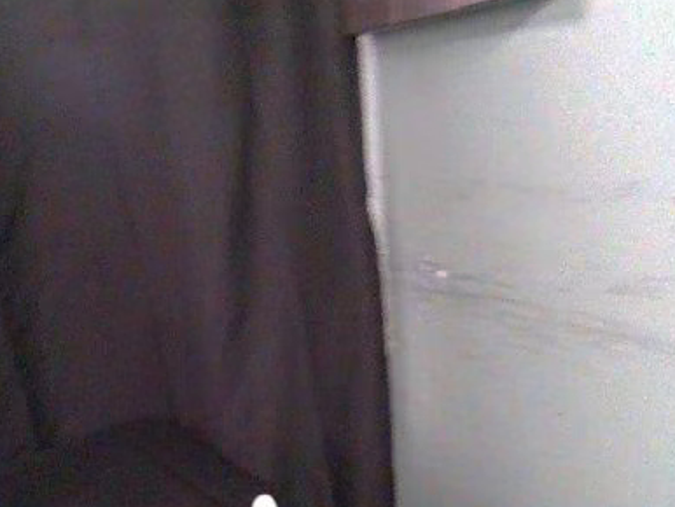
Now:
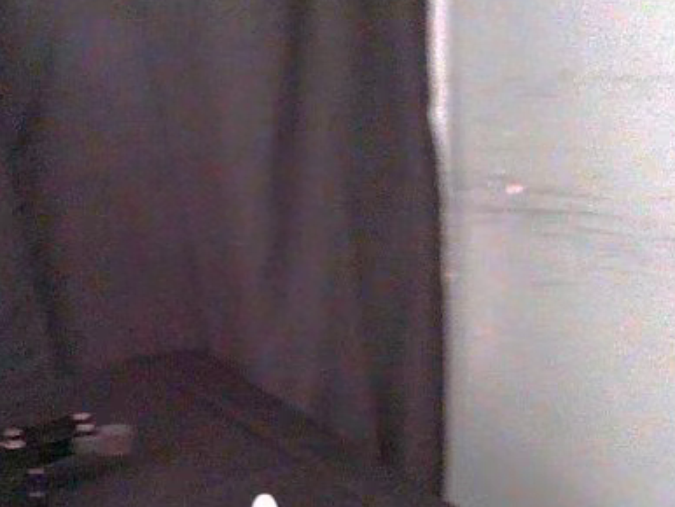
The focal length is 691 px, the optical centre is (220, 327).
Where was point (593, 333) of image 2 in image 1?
[515, 401]
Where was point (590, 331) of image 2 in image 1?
[512, 399]
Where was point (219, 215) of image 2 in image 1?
[183, 298]
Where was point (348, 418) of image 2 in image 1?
[306, 475]
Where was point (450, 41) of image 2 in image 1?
[383, 142]
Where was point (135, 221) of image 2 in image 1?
[106, 305]
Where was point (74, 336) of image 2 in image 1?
[51, 411]
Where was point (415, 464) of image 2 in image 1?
out of view
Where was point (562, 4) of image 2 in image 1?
[474, 122]
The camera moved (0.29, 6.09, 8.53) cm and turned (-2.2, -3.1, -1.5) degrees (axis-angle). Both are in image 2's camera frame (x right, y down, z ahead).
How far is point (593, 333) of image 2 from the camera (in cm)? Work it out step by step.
In image 1: (515, 401)
Lens distortion: small
Corrected for the turn = (515, 401) rotated by (2.2, 3.1, 1.5) degrees = (557, 384)
Disparity in y = 384 - 333 = 51 px
Pixels from centre = 384 - 327 = 57 px
Depth = (focal length × move down - pixels from centre × move ahead) / disparity = (691 × 6.09 - 57 × 8.53) / 51 = (4208.19 - 486.21) / 51 = 3721.98 / 51 = 73.0 cm
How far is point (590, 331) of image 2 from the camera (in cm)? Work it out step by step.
In image 1: (512, 399)
Lens distortion: small
Corrected for the turn = (512, 399) rotated by (2.2, 3.1, 1.5) degrees = (554, 382)
Disparity in y = 382 - 331 = 51 px
Pixels from centre = 382 - 327 = 55 px
Depth = (focal length × move down - pixels from centre × move ahead) / disparity = (691 × 6.09 - 55 × 8.53) / 51 = (4208.19 - 469.15) / 51 = 3739.04 / 51 = 73.3 cm
